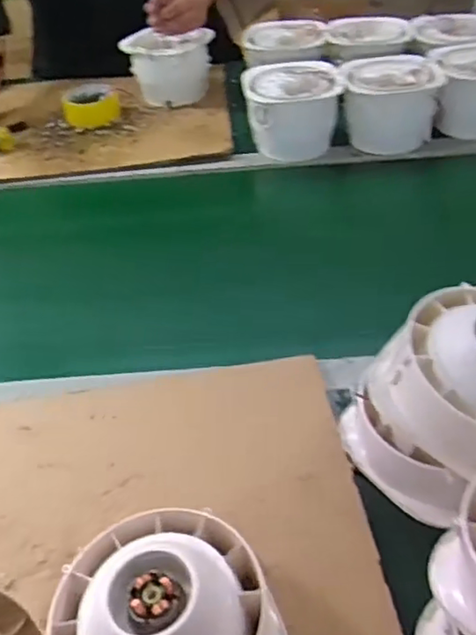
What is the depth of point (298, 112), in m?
0.828
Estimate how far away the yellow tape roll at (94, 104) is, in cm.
103.1
